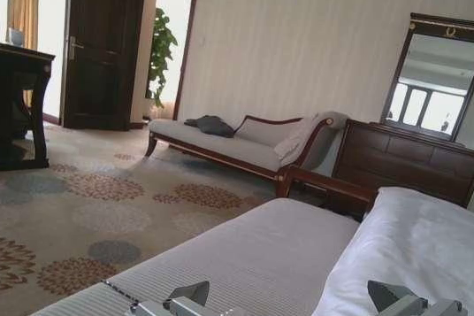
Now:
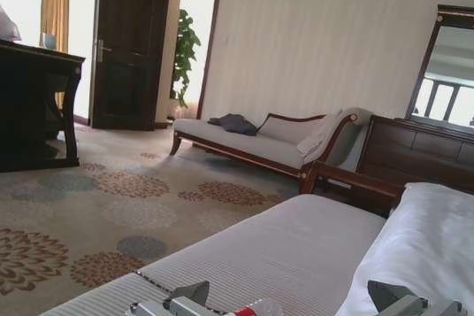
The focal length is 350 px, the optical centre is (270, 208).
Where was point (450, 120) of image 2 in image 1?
[423, 125]
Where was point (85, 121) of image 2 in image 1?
[56, 120]
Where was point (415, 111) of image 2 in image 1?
[389, 115]
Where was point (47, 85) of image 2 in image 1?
[14, 83]
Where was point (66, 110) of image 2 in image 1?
[35, 108]
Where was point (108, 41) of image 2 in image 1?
[80, 38]
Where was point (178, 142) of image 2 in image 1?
[153, 144]
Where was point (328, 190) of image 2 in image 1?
[304, 193]
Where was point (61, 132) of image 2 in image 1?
[29, 131]
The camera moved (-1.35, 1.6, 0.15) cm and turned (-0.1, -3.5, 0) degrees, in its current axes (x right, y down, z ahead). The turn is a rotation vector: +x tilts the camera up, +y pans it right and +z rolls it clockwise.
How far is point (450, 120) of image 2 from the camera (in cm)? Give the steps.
Same point in image 1: (423, 125)
Lens distortion: small
With the camera's turn undone = (423, 125) rotated by (0.1, 3.5, 0) degrees = (449, 122)
Parallax in y = 122 - 120 = 2 px, too small to triangulate
Depth by eye: about 314.1 cm
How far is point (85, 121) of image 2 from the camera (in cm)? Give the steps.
Same point in image 1: (56, 120)
Lens distortion: small
With the camera's turn undone = (56, 120) rotated by (0.1, 3.5, 0) degrees = (84, 122)
Parallax in x = 84 - 85 = -1 px, too small to triangulate
Depth by eye: about 404.9 cm
